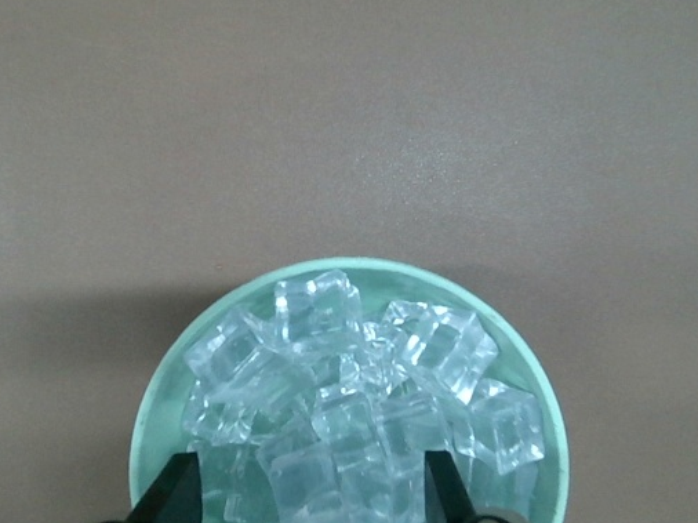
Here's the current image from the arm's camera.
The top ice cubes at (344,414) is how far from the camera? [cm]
From the viewpoint of this photo, the top ice cubes at (344,414) is 17.7 cm away.

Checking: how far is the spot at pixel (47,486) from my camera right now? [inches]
The range from the camera to the spot at pixel (47,486) is 8.3 in.

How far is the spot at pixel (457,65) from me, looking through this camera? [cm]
The estimated depth of the spot at pixel (457,65) from the camera is 21.0 cm.

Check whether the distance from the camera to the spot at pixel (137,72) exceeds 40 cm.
Nope

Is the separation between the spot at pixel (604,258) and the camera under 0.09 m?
Nope

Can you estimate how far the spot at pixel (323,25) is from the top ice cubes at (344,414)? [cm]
Measured point to point, the top ice cubes at (344,414) and the spot at pixel (323,25) are 14.6 cm apart.

